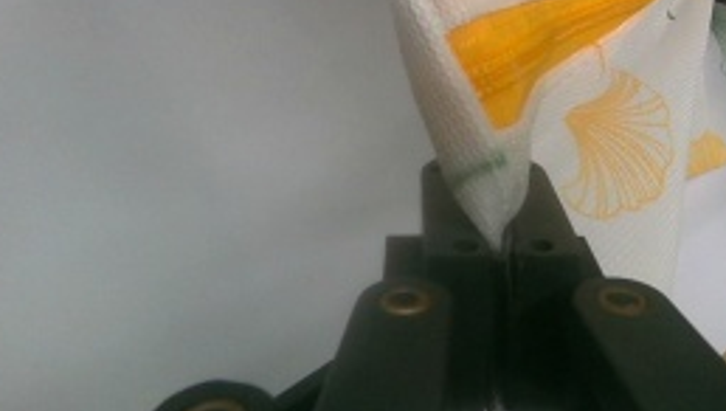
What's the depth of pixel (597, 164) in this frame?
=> Approximately 0.183 metres.
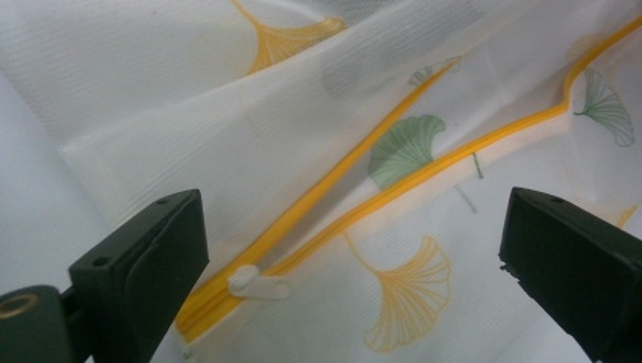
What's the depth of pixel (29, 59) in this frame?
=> Approximately 0.135 metres.
